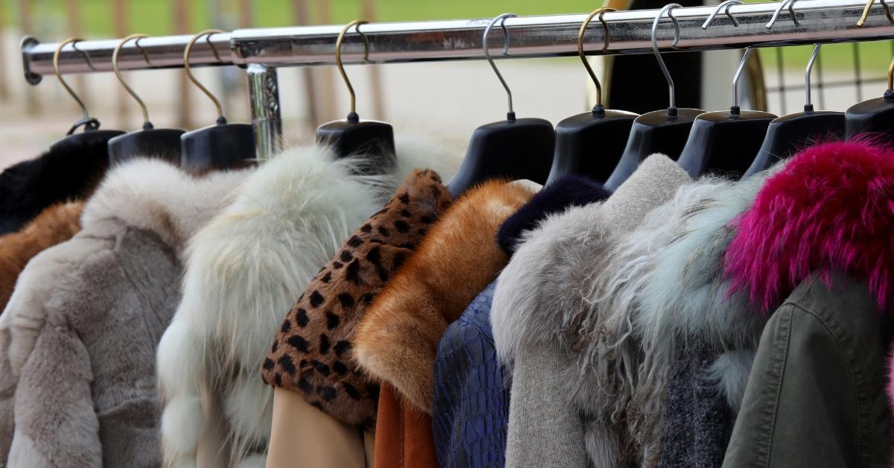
How far does the silver hanger hook @ (505, 52) extend at its longest? -> 0.10 m
Estimate the actual length of the gold metal hanger hook @ (341, 66). -> 0.10 m
